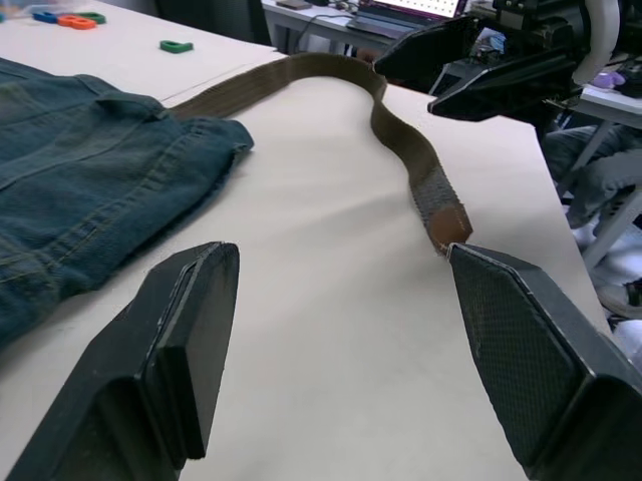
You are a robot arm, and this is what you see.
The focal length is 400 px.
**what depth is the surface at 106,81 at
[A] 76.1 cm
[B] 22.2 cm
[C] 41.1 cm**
C

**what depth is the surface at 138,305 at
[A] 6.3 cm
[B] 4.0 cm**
A

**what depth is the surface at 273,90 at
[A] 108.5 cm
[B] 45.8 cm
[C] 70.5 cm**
B

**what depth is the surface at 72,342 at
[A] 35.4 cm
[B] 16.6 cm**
B

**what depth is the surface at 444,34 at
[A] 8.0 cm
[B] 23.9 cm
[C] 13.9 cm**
B

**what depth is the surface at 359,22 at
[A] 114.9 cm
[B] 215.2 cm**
A

